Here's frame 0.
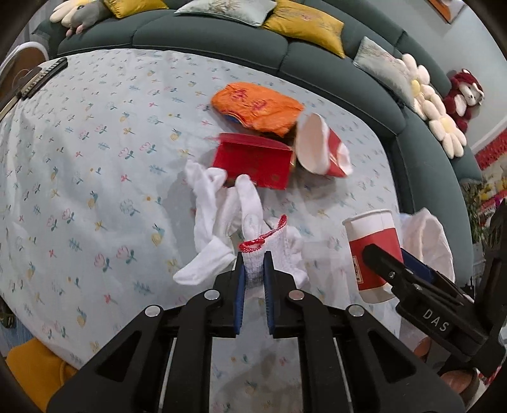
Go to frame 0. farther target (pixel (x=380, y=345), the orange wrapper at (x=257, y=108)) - the orange wrapper at (x=257, y=108)
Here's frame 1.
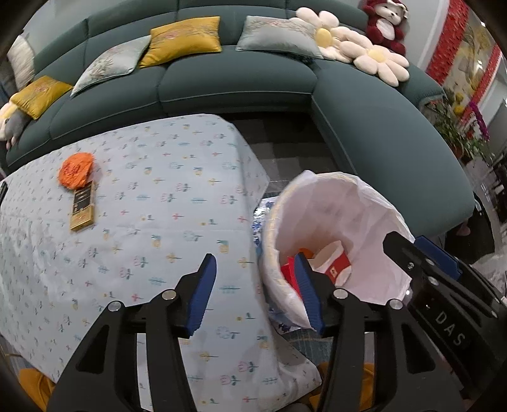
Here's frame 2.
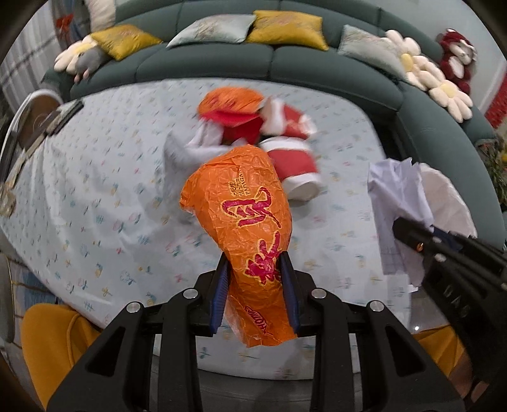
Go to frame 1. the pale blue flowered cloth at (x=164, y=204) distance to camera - 11.2 inches
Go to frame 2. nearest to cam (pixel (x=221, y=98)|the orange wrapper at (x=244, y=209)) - the orange wrapper at (x=244, y=209)
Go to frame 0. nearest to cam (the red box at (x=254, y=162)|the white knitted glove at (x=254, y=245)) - the white knitted glove
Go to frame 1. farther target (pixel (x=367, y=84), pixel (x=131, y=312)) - pixel (x=367, y=84)
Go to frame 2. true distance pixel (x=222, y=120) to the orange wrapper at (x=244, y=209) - 7.3 inches
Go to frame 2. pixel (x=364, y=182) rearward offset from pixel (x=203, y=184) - 6.7 inches
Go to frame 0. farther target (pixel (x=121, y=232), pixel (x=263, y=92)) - pixel (x=263, y=92)
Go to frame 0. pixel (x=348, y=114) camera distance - 15.7 inches
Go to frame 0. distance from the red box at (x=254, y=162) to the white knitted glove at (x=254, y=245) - 4.7 inches
